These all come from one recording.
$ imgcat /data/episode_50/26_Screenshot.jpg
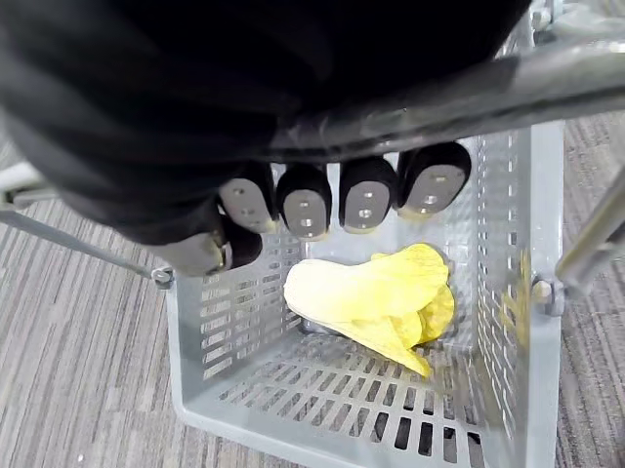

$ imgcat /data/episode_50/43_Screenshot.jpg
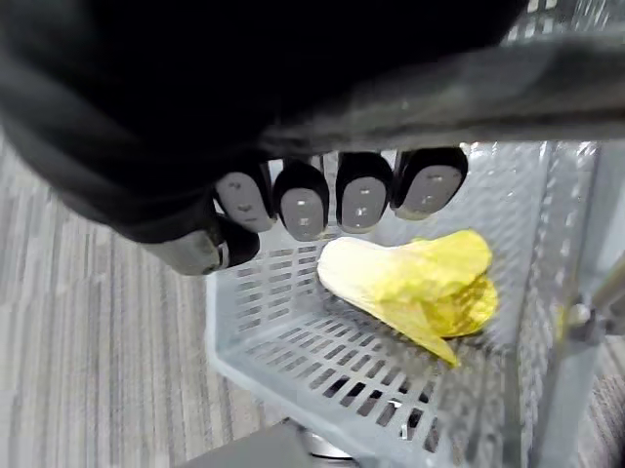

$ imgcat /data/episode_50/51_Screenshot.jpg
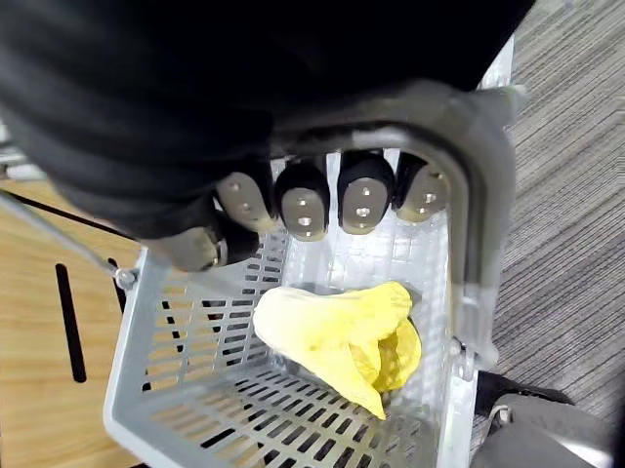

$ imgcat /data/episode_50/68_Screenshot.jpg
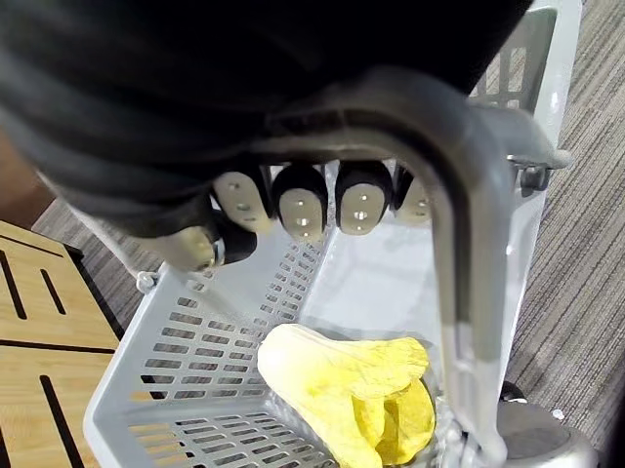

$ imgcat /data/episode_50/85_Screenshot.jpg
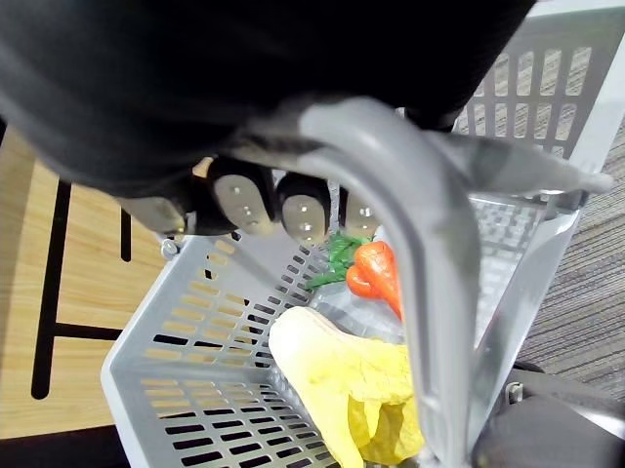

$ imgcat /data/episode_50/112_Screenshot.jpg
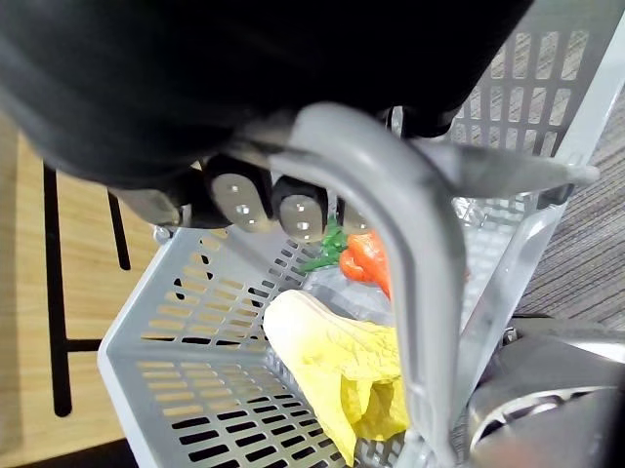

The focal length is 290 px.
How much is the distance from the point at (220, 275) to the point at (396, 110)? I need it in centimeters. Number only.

27.2

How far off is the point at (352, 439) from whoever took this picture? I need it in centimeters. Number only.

26.3

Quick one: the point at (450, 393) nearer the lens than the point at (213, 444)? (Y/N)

Y

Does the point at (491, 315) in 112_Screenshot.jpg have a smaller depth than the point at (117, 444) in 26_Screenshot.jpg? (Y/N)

Y

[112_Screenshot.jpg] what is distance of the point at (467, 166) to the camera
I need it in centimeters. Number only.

6.1

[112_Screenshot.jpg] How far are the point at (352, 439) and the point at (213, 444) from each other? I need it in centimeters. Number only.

11.9

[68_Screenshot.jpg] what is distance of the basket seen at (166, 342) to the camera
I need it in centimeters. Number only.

24.9

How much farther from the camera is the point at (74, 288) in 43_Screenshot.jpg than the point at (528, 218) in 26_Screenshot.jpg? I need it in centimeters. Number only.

77.5

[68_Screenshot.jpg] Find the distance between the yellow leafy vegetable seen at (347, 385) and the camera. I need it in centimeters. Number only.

29.1

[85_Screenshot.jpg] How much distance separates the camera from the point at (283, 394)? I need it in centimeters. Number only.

31.2

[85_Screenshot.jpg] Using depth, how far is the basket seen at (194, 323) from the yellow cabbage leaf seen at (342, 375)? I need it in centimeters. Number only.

14.3

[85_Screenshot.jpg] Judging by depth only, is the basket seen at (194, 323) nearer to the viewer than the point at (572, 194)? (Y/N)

N

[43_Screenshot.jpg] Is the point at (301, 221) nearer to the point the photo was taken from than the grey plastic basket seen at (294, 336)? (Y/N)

Y

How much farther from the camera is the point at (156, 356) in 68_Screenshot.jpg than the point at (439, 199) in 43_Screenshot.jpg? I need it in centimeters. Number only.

14.9

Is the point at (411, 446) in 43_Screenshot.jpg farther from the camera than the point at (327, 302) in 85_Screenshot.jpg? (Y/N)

N

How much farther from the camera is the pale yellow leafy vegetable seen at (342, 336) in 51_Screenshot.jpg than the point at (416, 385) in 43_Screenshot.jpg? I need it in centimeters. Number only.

5.4

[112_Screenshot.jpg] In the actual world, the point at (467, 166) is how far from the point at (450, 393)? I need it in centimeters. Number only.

6.2

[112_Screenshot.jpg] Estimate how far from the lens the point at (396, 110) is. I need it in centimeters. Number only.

6.7

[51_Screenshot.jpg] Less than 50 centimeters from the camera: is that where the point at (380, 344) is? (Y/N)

Y

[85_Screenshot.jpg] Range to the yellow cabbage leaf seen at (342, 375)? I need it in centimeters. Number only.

26.3

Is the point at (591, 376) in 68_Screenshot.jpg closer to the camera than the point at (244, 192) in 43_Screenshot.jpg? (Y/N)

N

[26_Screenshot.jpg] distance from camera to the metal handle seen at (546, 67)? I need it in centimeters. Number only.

4.4

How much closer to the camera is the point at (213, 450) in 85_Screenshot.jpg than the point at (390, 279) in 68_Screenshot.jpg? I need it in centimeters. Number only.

12.9

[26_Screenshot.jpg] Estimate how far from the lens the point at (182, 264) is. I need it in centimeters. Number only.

9.5

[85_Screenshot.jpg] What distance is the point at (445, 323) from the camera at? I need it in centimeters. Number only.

6.6

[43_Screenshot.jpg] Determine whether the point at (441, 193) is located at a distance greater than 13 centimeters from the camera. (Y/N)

N

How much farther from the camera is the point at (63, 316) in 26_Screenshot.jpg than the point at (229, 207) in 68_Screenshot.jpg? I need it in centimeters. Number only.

85.3

